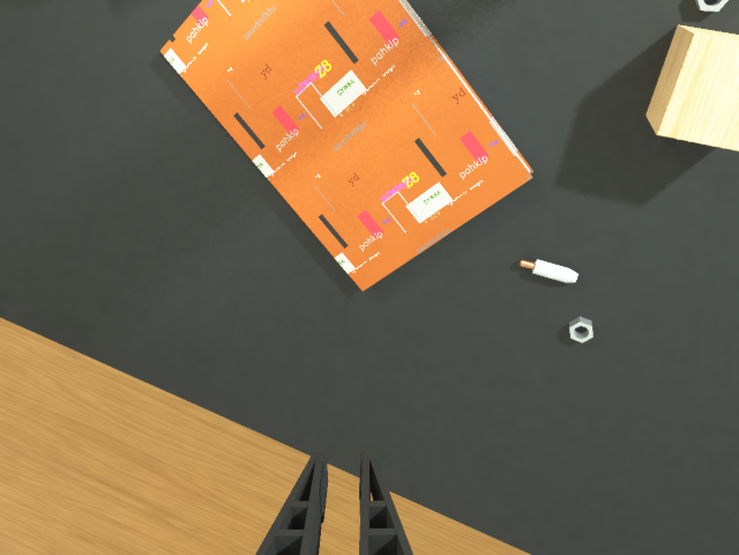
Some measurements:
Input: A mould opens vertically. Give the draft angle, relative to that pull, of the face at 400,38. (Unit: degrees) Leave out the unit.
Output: 90
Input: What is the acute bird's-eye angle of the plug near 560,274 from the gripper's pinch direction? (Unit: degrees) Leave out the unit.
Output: 12
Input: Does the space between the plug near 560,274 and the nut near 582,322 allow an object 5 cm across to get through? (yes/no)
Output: no
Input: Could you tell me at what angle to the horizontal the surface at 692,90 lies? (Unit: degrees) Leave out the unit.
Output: 0
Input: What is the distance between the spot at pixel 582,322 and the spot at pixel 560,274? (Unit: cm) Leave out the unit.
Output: 4
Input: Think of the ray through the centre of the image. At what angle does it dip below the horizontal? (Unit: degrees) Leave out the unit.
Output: 59
